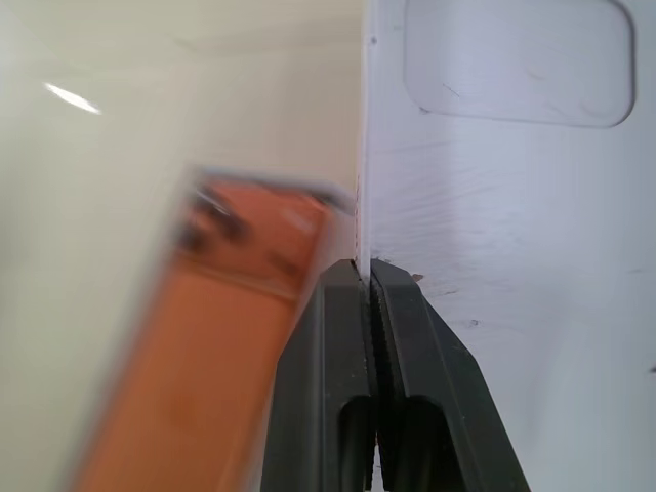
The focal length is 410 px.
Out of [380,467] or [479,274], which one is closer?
[380,467]

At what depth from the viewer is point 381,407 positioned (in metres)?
0.064

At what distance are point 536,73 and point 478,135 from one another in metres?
0.028

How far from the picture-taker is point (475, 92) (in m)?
0.117

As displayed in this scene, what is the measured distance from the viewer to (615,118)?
0.119 metres

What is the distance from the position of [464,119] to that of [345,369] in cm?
8.6

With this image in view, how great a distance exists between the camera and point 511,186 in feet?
0.368

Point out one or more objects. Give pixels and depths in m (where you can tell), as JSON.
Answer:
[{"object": "phone", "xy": [194, 338]}, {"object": "lid", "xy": [491, 205], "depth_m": 0.111}]

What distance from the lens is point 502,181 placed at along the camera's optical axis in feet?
0.369

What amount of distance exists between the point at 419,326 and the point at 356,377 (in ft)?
0.050

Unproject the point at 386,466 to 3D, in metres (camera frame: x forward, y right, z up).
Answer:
(0.064, 0.010, -0.035)

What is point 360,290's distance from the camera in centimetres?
7.8

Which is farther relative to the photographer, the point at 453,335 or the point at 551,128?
the point at 551,128

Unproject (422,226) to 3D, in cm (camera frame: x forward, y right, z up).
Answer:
(11.0, 2.7, 0.5)

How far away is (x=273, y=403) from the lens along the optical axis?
0.200 feet

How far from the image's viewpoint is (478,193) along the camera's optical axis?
112mm
